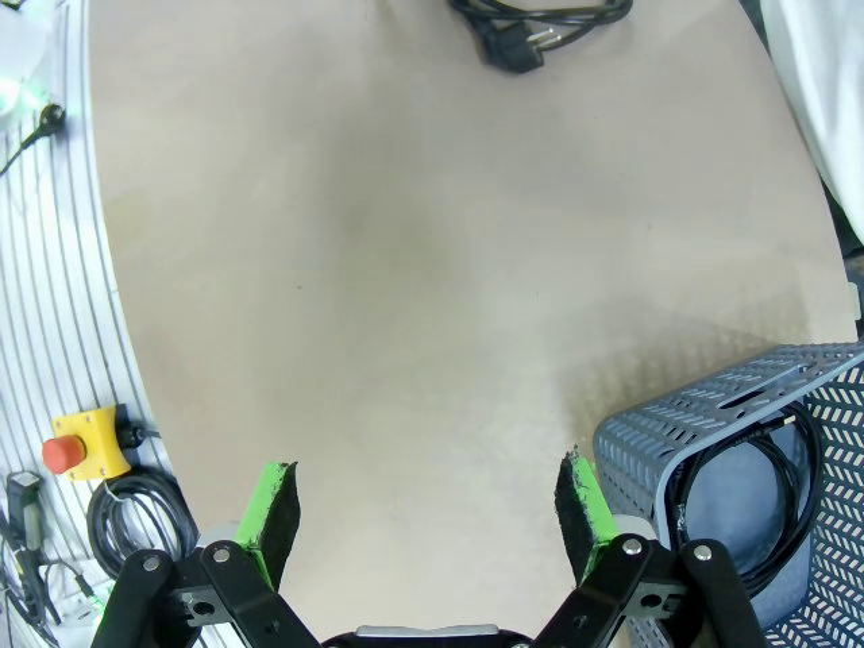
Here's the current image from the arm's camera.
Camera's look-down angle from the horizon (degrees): 89
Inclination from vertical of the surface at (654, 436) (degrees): 6
